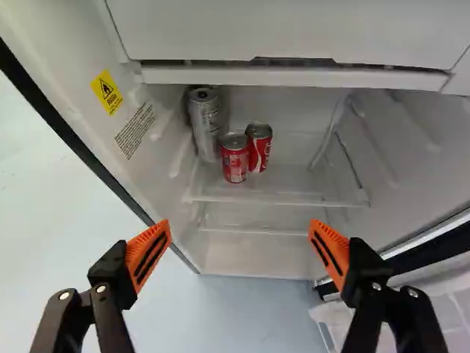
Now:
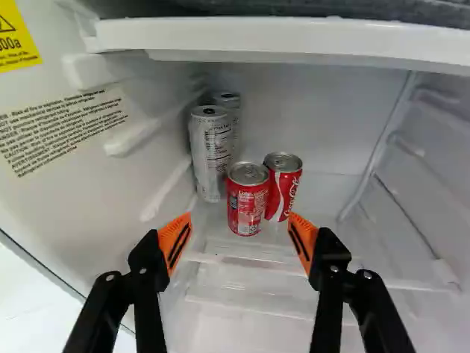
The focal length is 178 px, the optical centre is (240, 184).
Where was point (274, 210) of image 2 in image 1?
[254, 164]
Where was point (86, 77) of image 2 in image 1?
[139, 100]
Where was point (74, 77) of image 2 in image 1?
[135, 102]
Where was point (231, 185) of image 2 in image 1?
[224, 150]
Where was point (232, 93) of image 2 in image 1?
hidden
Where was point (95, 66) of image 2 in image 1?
[141, 91]
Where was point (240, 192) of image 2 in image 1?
[230, 154]
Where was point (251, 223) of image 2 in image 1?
[240, 174]
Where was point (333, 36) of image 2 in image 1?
[268, 78]
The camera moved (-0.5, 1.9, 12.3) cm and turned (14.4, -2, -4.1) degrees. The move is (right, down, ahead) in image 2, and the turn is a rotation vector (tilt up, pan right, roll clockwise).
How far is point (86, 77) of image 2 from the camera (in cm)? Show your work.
Same point in image 1: (139, 100)
Lens distortion: small
Without the rotation = (139, 100) rotated by (-14.4, 2, 4.1) degrees = (159, 145)
Parallax in x = 159 - 86 = 73 px
Pixels from centre = 159 - 240 = -81 px
Depth = (focal length × move right - pixels from centre × move ahead) / parallax = (178 × (-0.5) - (-81) × 12.3) / 73 = (-89 - (-996.3)) / 73 = 907.3 / 73 = 12.4 cm
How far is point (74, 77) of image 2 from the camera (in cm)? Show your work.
Same point in image 1: (135, 102)
Lens distortion: small
Without the rotation = (135, 102) rotated by (-14.4, 2, 4.1) degrees = (155, 146)
Parallax in x = 155 - 74 = 81 px
Pixels from centre = 155 - 240 = -85 px
Depth = (focal length × move right - pixels from centre × move ahead) / parallax = (178 × (-0.5) - (-85) × 12.3) / 81 = (-89 - (-1045.5)) / 81 = 956.5 / 81 = 11.8 cm
